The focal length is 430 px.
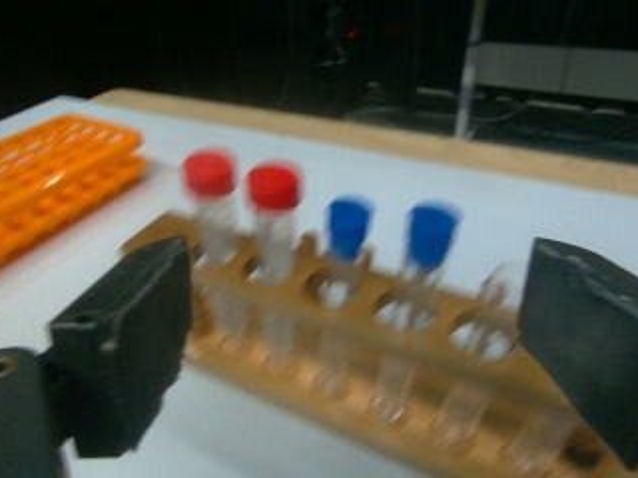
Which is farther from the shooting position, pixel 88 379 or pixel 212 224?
pixel 212 224

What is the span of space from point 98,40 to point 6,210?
1.35m

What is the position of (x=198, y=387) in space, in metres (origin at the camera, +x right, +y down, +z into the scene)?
(-0.067, 0.083, 0.239)

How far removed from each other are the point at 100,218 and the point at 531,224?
14.17 inches

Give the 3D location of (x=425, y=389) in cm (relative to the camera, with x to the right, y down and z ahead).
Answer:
(5.3, 7.4, 21.4)

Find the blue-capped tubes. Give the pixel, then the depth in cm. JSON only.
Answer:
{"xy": [431, 236], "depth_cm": 13.7}

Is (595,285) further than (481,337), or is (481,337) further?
(481,337)

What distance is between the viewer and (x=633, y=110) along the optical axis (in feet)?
5.82

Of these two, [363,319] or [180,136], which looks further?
[180,136]

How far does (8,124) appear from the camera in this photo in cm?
56.7

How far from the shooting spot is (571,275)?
3.18 inches

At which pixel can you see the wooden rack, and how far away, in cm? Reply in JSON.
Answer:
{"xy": [284, 385], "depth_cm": 22.0}

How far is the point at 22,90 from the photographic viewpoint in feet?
3.89

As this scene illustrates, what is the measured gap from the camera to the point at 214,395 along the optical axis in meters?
0.23

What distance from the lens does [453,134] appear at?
1809 mm

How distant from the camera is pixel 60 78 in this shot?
4.261ft

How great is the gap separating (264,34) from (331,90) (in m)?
0.49

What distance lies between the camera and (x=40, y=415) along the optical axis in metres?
0.05

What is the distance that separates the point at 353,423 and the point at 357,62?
2.06 metres
